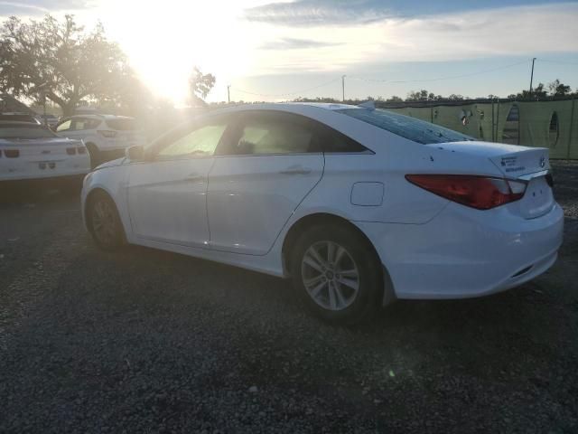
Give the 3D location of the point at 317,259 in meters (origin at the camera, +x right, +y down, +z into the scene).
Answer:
(0.20, 0.29, 3.48)

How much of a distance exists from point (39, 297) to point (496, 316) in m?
3.66

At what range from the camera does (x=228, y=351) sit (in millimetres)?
3211

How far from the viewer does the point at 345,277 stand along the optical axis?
3.37 metres

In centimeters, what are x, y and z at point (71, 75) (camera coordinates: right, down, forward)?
(-1599, -1040, 3656)

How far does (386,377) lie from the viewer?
2.85m

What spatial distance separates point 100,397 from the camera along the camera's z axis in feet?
8.95

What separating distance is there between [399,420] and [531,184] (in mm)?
1721

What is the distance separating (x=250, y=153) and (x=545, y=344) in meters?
2.48

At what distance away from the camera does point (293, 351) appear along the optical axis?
320 cm

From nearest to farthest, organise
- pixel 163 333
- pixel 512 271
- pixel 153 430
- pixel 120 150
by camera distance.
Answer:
pixel 153 430
pixel 512 271
pixel 163 333
pixel 120 150

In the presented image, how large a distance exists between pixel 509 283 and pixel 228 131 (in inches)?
97.0

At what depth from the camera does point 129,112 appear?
40.9 meters

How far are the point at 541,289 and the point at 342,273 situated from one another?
1876 mm

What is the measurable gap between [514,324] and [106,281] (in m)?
3.45

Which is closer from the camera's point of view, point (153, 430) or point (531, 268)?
point (153, 430)

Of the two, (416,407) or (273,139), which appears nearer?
(416,407)

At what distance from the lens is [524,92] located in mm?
54156

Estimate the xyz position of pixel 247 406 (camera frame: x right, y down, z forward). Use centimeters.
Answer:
(-22, 100, 262)

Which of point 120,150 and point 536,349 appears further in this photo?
point 120,150

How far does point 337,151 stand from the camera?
135 inches

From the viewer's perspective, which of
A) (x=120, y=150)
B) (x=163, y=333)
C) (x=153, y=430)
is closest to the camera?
(x=153, y=430)

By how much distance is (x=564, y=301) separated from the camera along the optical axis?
3.85 metres
